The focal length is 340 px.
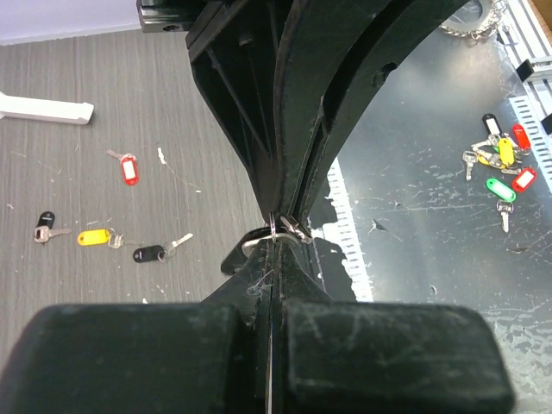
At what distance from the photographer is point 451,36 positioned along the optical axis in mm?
650

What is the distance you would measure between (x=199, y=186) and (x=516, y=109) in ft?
1.891

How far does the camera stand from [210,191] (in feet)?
1.786

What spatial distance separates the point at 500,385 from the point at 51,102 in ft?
2.285

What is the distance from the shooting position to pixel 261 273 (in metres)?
0.101

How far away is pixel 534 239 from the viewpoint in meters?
0.526

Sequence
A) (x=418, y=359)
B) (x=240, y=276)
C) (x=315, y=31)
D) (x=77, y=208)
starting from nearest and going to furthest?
1. (x=418, y=359)
2. (x=315, y=31)
3. (x=240, y=276)
4. (x=77, y=208)

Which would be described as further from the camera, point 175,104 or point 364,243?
point 175,104

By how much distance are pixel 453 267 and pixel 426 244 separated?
5.1cm

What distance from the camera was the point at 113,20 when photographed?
65.6 cm

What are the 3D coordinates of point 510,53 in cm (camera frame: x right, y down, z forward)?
(44.8, -29.8, 64.0)

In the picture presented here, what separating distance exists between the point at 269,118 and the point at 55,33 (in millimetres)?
741

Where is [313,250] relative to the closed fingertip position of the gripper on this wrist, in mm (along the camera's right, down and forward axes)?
(59, 47, 366)

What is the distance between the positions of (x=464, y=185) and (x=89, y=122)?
0.644 metres

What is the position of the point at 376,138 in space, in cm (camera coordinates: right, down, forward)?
(17.1, -12.0, 57.7)

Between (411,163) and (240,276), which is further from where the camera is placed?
(411,163)

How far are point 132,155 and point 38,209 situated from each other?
0.546 feet

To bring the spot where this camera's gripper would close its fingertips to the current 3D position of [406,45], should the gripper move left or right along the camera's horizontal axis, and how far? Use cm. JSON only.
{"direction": "right", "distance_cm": 3.8}

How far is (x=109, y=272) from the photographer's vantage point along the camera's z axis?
1.645 feet

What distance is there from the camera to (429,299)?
19.47 inches

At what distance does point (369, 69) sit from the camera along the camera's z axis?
0.097 m

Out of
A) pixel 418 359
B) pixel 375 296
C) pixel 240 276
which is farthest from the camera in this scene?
pixel 375 296

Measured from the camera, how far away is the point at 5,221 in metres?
0.522

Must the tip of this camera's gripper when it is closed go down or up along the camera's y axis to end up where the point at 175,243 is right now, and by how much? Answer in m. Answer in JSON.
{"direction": "down", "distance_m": 0.037}

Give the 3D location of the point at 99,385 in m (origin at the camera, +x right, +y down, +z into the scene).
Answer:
(-0.015, 0.016, 0.029)

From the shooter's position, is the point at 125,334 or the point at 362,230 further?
the point at 362,230

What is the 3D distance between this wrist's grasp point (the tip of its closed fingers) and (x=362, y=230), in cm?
40.1
